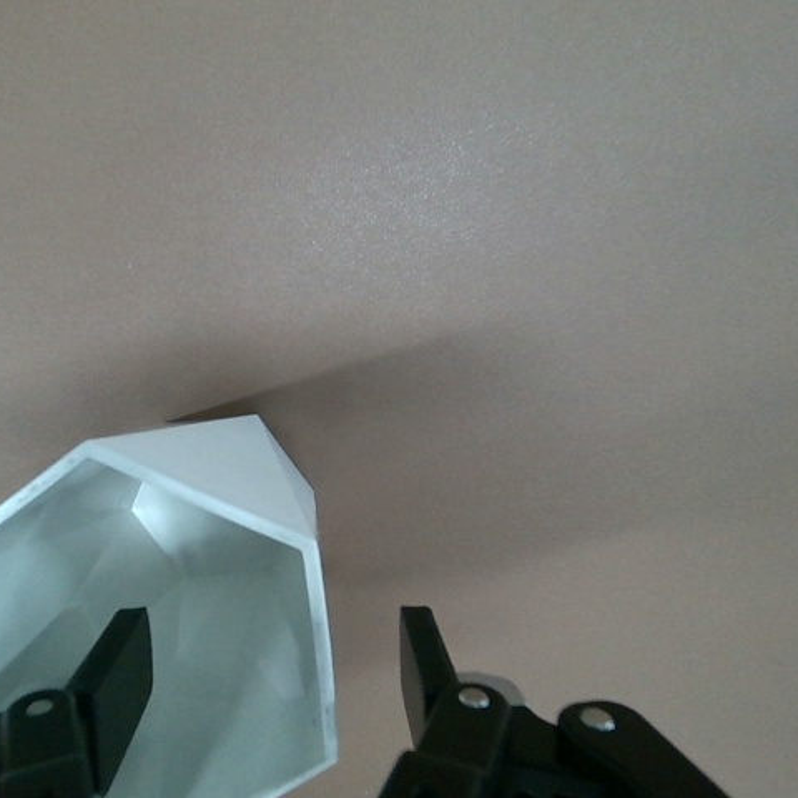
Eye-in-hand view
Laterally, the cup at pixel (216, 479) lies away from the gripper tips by 1.2 centimeters to the left.
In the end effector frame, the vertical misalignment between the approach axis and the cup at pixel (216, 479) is 4.4 centimeters up.
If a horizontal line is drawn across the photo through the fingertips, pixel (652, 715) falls below it.
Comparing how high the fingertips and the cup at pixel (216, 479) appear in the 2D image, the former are lower.
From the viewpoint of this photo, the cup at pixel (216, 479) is 14.6 centimeters away.
